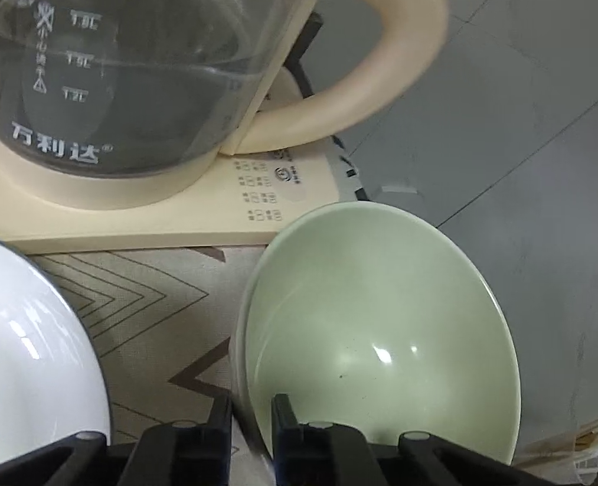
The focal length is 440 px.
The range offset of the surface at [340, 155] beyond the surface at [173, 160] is 14.5 centimeters.
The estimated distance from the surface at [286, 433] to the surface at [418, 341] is 13.7 centimeters.
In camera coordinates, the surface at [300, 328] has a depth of 21.1 centimeters.
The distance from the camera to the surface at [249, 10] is 13.5 centimeters.
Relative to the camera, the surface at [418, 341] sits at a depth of 22.4 centimeters.
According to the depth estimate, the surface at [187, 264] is 22.7 centimeters from the camera.
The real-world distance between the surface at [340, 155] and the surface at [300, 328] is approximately 16.3 centimeters.
